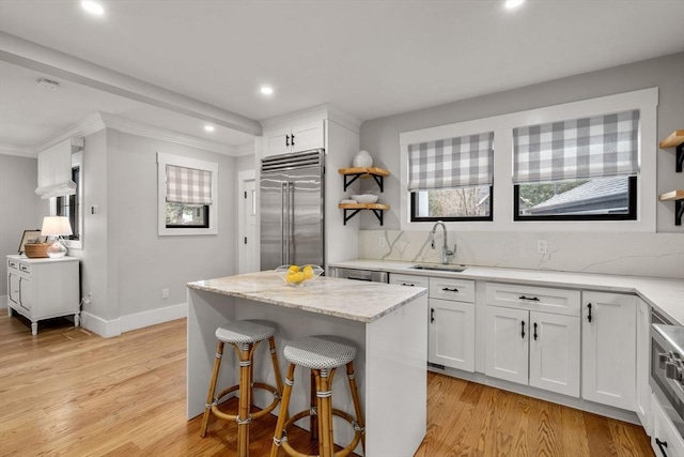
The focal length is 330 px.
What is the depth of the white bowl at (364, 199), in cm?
364.3
